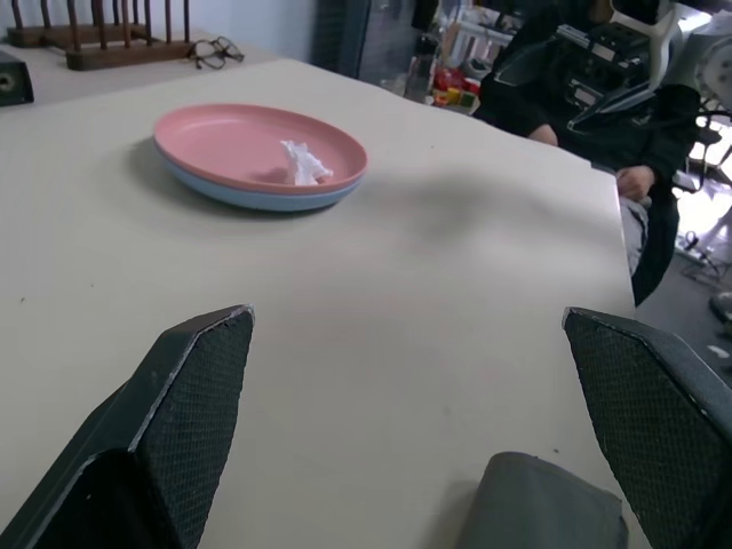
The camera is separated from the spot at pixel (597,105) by 13.8 inches.
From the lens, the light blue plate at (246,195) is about 13.0 inches away.
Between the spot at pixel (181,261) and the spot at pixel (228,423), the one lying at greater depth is the spot at pixel (181,261).
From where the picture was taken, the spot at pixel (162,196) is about 13.7 inches away.
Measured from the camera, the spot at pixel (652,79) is 13.1 inches away.
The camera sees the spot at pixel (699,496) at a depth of 2.4 inches.
